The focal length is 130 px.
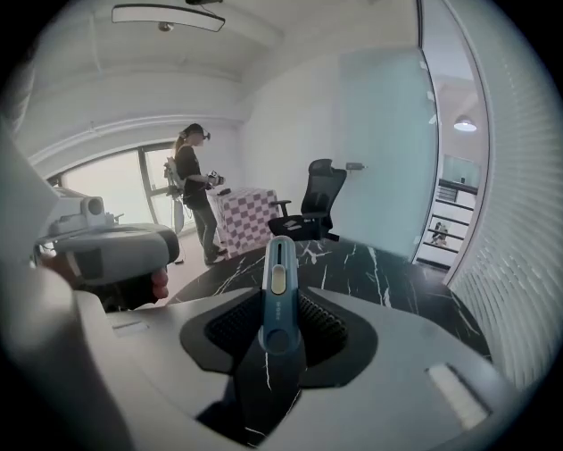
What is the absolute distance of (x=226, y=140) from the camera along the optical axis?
2.51 meters

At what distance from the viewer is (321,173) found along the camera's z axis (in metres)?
1.38

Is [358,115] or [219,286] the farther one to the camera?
[358,115]

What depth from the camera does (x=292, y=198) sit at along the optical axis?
2.18m

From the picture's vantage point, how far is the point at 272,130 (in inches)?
77.84

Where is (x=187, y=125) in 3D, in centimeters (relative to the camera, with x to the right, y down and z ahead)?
(-181.4, -190.3, 191.4)

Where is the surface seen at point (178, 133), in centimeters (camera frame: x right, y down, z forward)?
(-195.4, -170.6, 185.7)

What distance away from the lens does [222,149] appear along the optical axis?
253.7 cm

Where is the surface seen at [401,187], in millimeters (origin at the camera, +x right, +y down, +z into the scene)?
(1228, -386, 1064)

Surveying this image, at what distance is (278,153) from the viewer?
6.734ft

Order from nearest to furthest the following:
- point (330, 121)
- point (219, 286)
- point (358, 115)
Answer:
point (219, 286)
point (358, 115)
point (330, 121)

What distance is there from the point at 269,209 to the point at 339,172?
886mm

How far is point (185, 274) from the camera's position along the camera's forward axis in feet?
5.26

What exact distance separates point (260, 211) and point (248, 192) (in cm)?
26.5

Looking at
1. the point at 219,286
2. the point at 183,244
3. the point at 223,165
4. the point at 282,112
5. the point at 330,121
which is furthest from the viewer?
the point at 223,165

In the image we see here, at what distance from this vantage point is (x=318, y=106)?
4.412 ft

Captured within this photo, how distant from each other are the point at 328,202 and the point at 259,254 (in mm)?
1068

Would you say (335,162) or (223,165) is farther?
(223,165)

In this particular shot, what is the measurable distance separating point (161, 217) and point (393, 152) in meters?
3.79

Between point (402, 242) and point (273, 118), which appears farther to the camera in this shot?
point (273, 118)

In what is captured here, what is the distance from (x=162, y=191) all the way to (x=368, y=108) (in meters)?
3.49

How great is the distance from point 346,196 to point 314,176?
463 mm

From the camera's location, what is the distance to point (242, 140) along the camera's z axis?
2.58 meters
